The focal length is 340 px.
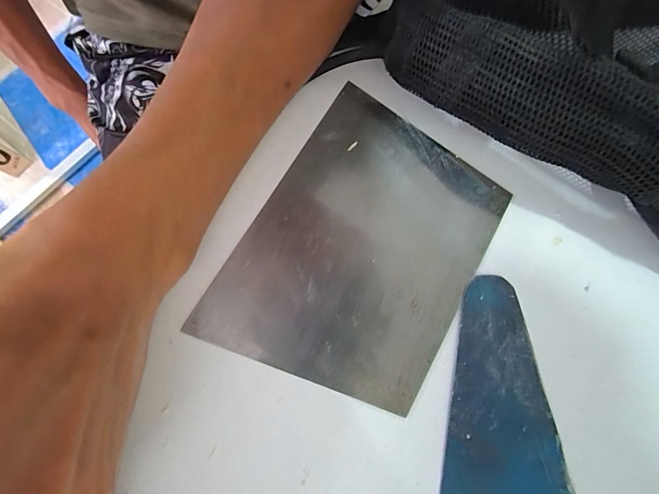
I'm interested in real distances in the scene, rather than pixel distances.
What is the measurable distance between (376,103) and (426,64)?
3.7 cm

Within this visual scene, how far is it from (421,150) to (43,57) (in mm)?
445

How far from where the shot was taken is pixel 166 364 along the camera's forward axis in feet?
0.48

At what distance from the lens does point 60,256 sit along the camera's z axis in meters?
0.10

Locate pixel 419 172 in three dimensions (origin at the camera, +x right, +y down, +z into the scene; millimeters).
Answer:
(44, -36, 166)

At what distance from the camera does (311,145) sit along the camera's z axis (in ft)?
0.56

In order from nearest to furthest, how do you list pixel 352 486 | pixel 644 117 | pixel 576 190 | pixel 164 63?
1. pixel 644 117
2. pixel 352 486
3. pixel 576 190
4. pixel 164 63

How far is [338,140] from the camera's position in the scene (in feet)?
0.56

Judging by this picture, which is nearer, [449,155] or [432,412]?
[432,412]

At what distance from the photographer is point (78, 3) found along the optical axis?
324 mm

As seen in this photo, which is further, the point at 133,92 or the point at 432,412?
the point at 133,92

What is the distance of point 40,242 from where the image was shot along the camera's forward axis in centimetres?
10.6

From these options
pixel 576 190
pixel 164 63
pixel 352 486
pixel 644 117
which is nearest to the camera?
pixel 644 117

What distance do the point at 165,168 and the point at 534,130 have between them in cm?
13.7

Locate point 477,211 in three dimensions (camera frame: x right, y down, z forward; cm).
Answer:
(6.9, -1.7, 15.9)

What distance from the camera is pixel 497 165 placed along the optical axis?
0.545 feet

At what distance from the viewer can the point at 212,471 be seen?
0.14m

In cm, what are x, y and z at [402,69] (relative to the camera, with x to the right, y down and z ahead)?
(3.3, -8.0, 15.4)

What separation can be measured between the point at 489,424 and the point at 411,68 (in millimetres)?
152

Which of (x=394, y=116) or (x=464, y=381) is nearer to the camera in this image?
(x=464, y=381)

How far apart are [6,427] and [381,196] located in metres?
0.15

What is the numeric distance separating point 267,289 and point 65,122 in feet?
4.38

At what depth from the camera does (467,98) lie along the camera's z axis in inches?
5.45
